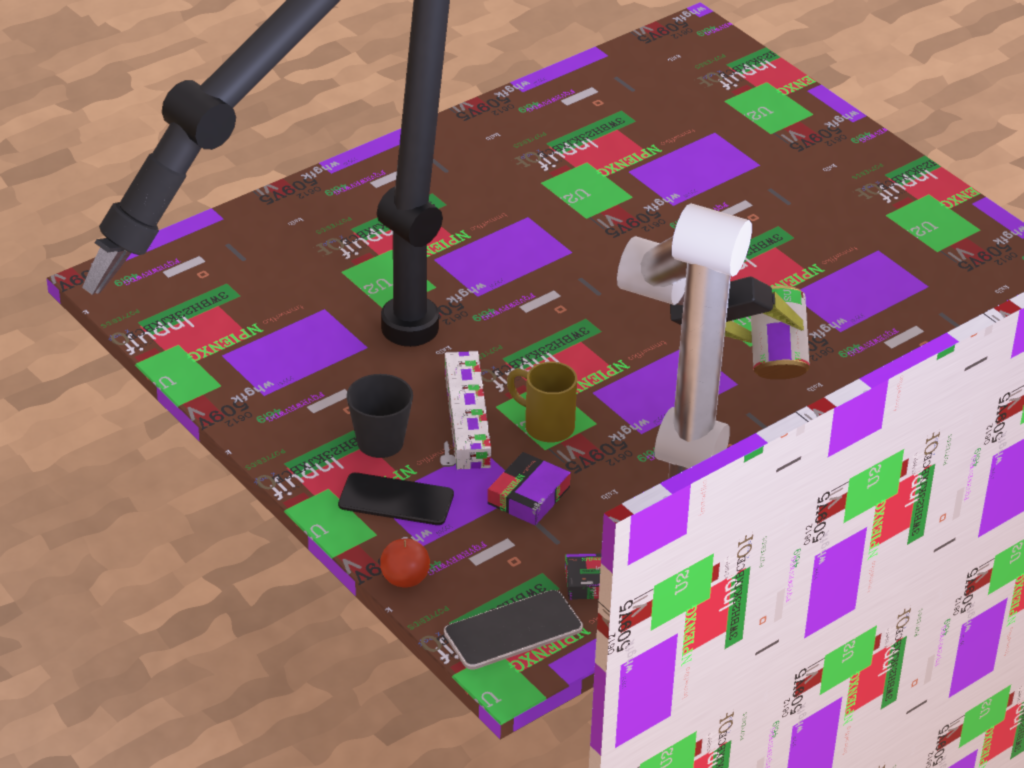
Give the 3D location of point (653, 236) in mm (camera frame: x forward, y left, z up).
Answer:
(4017, -207, 216)

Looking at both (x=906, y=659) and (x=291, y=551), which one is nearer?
(x=906, y=659)

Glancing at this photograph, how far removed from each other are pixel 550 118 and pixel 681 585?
1.397m

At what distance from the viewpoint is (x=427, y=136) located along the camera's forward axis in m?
3.615

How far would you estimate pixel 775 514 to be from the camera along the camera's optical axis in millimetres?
3039

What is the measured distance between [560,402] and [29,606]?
130.2 cm

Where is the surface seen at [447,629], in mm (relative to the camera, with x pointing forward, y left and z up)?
(3392, 80, -303)

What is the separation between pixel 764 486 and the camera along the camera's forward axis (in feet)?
9.819

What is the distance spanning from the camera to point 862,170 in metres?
4.152

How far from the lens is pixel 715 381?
3.334m

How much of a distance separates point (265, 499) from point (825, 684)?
780 millimetres

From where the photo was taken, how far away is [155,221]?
331.2cm

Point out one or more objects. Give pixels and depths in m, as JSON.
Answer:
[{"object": "phone", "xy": [512, 629], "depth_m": 3.394}, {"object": "box", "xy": [583, 575], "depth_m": 3.447}]

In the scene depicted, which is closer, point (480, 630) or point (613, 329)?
point (480, 630)

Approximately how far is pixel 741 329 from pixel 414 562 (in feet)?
1.878

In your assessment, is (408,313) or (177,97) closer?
(177,97)

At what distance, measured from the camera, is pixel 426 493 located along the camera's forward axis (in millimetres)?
3577

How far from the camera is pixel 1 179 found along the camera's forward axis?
5.431m
